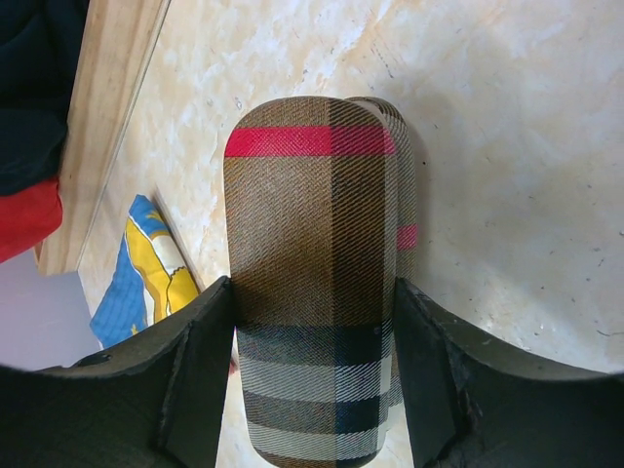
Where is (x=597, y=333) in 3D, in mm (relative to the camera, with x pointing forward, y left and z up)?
(135, -100, -36)

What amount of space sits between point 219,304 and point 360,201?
5.3cm

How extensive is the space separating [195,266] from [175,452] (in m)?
0.279

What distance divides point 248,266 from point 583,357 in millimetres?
127

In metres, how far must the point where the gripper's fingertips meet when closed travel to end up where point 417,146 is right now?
0.079

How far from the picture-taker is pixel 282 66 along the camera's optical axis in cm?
23.1

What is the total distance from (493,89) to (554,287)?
0.080 m

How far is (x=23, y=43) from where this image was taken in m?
0.367

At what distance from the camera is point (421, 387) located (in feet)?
0.279

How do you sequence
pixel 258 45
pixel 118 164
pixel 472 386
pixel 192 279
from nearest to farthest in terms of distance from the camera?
pixel 472 386, pixel 258 45, pixel 192 279, pixel 118 164

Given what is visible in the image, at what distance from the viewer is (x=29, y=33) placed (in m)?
0.375

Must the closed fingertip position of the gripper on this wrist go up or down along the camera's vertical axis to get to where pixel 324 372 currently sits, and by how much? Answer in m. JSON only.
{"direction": "down", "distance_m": 0.028}

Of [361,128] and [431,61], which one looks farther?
[431,61]

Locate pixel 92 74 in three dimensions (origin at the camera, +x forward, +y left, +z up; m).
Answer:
(0.339, 0.203, 0.144)

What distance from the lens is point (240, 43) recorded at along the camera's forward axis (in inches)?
10.12

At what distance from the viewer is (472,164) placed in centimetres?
15.9

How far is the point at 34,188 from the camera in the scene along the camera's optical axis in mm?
410

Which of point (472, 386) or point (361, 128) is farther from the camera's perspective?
point (361, 128)

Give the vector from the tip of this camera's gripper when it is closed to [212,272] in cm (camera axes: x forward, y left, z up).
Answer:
(17.1, 8.9, -1.3)

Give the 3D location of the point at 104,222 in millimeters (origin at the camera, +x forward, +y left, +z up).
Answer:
(501, 281, 16)

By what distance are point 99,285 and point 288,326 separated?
1.721ft

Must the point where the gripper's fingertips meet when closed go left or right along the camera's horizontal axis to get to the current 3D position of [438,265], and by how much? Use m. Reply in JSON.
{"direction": "right", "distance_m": 0.055}

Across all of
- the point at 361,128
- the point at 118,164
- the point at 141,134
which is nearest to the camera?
the point at 361,128

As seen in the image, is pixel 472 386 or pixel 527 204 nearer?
pixel 472 386

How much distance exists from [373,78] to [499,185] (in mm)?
81

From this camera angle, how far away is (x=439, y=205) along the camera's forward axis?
17.1 cm

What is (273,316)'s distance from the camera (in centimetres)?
13.0
